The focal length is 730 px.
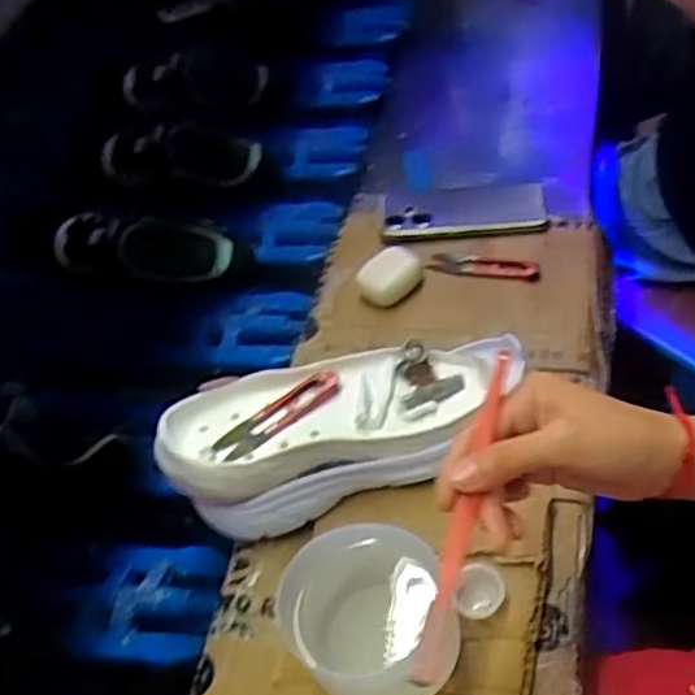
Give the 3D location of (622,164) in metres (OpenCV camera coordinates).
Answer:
(0.350, -0.229, 0.933)

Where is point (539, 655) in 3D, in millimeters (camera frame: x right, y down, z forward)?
(120, 196, 428)

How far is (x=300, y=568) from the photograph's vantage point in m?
0.424

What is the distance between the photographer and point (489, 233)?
0.704m

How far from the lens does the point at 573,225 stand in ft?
2.320

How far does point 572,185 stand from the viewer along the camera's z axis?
30.32 inches

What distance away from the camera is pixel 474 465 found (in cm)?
34.5

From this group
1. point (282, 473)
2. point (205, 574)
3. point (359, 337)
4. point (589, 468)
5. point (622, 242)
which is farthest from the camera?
point (622, 242)

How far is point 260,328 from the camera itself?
0.748 metres

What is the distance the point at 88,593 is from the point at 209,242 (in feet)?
1.153

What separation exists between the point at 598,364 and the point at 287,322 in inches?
12.06

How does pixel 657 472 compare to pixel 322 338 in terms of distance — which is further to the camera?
pixel 322 338

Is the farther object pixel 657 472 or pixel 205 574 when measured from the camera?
pixel 205 574

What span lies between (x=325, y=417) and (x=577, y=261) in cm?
29.3

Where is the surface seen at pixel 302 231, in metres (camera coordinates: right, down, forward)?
(-0.040, -0.115, 0.844)

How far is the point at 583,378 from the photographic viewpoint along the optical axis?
58.0 cm

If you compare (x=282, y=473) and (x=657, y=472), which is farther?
(x=282, y=473)

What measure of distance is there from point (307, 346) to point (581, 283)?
24.7cm

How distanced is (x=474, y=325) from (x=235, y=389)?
22.3 cm

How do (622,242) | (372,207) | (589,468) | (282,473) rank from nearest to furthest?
(589,468)
(282,473)
(372,207)
(622,242)

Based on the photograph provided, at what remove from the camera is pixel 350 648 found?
1.443ft

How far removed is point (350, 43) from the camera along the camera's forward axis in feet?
3.671

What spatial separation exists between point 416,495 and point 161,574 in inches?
8.32
